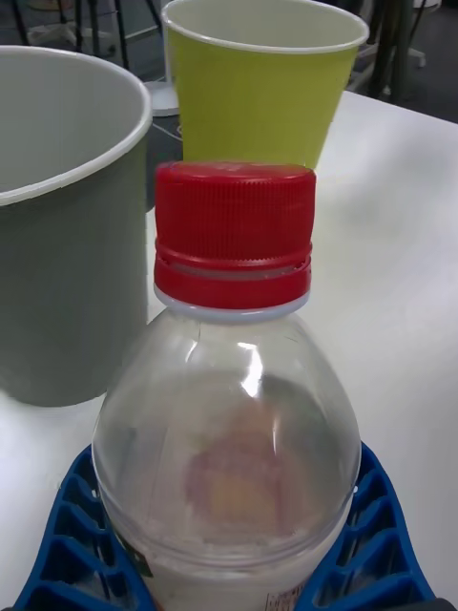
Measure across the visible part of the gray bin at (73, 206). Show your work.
Real size ≈ 27.9 cm
Opposite edges: (75, 54), (75, 402)
Apparent size = 402 - 54 = 348 px
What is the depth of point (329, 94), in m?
0.369
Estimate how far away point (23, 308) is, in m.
0.223
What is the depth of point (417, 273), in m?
0.480
